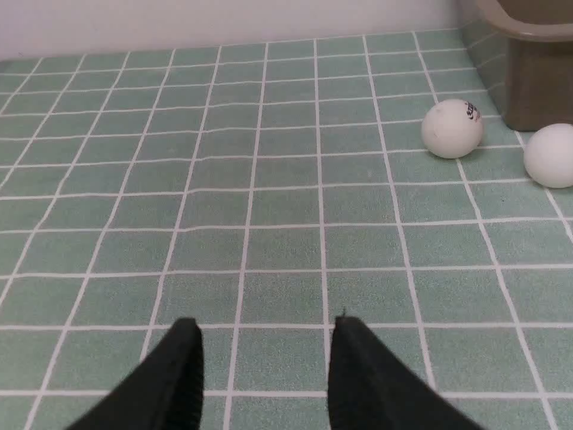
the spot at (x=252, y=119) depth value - 17.6 in
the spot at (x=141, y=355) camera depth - 11.1 in
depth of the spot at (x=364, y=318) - 11.6 in
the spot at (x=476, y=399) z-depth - 10.2 in
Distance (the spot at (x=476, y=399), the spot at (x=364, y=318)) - 2.6 in
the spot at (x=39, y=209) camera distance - 14.7 in
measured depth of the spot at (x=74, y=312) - 12.0 in
